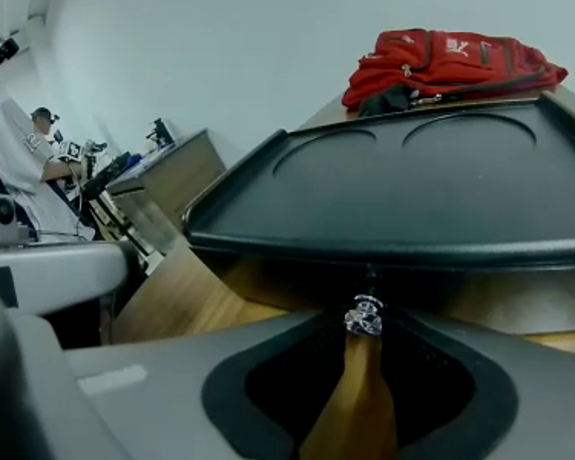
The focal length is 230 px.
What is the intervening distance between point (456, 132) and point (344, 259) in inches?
4.24

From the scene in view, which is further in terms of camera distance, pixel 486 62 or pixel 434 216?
pixel 486 62

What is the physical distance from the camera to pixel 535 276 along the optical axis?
1.93 inches

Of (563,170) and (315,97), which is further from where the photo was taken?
(315,97)

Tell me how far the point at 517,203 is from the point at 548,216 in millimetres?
14

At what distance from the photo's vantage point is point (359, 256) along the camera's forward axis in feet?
0.337

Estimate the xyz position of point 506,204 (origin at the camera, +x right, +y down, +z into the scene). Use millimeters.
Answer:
(83, -8, 63)

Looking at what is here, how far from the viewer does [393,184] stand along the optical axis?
0.111m

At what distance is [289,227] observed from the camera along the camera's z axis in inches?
4.95

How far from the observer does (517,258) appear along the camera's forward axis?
51 millimetres

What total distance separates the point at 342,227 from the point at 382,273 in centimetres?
2.9

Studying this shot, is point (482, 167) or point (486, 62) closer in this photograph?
point (482, 167)

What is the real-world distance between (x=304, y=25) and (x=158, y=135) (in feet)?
4.144

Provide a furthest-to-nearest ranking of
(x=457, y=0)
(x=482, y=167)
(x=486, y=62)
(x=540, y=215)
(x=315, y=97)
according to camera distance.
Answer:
(x=315, y=97)
(x=457, y=0)
(x=486, y=62)
(x=482, y=167)
(x=540, y=215)

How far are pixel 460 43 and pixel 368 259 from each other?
1.857 ft

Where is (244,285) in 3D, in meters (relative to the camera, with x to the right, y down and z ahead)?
(-0.030, 0.038, 0.166)

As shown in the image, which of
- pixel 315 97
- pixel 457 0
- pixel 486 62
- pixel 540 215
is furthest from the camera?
pixel 315 97

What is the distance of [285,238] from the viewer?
0.125 m

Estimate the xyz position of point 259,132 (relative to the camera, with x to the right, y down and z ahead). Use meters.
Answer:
(-0.156, -0.481, 1.143)

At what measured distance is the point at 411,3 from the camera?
17.16 inches

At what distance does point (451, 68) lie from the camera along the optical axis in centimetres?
30.6

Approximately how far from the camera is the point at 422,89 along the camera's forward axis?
329mm

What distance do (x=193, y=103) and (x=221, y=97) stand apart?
0.772ft
